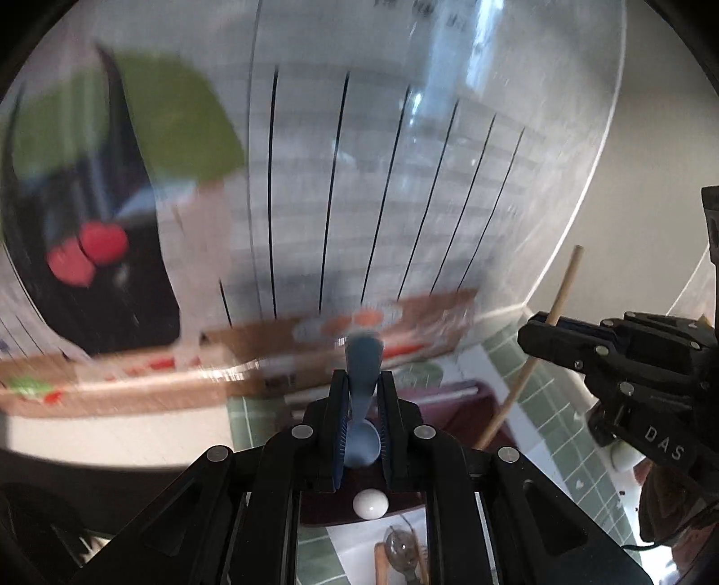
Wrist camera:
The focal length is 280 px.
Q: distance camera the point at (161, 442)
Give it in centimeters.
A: I'd say 22.3 cm.
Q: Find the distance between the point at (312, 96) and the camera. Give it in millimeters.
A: Somewhere near 122 mm.
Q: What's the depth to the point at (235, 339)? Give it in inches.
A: I'd say 9.2 in.
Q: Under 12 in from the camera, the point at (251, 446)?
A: Yes.
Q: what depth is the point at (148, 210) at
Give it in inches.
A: It's about 5.0 in away.
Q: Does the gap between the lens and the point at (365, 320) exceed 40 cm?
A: No.
